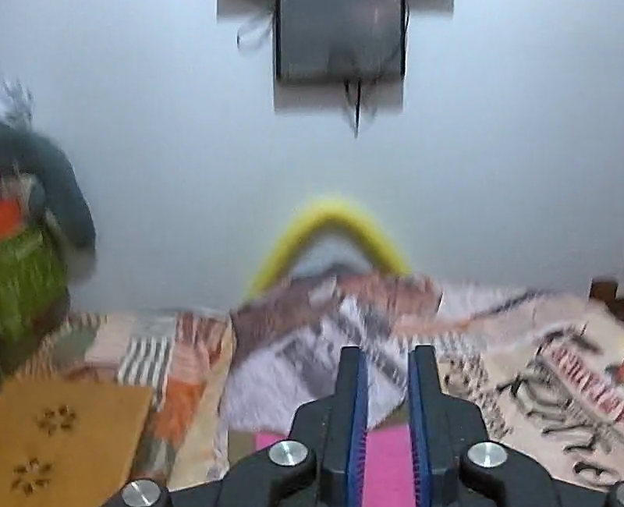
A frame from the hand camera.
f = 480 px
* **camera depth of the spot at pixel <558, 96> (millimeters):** 1458
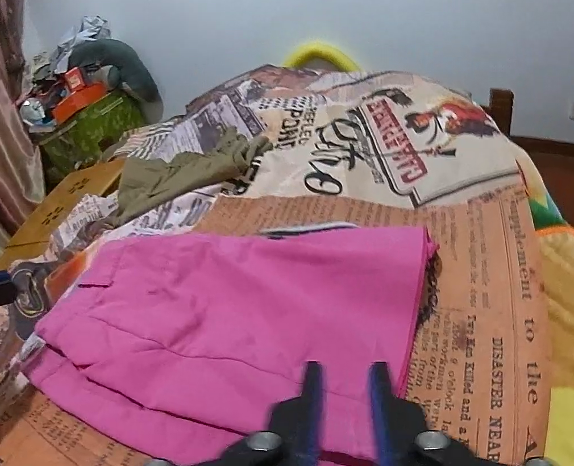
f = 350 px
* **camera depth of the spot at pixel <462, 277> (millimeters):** 298
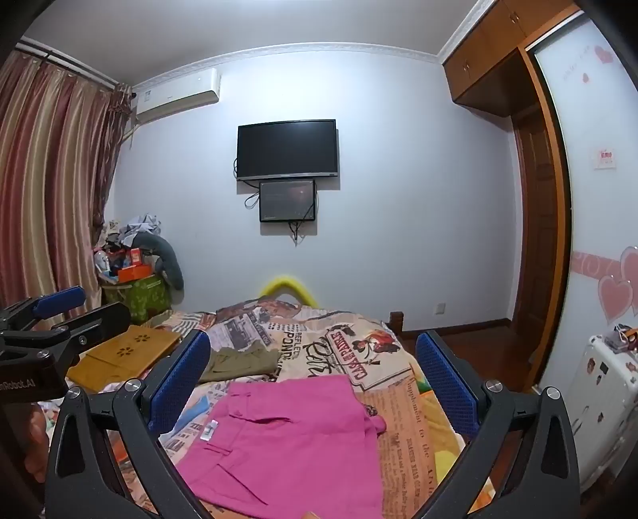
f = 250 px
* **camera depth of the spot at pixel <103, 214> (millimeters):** 1587
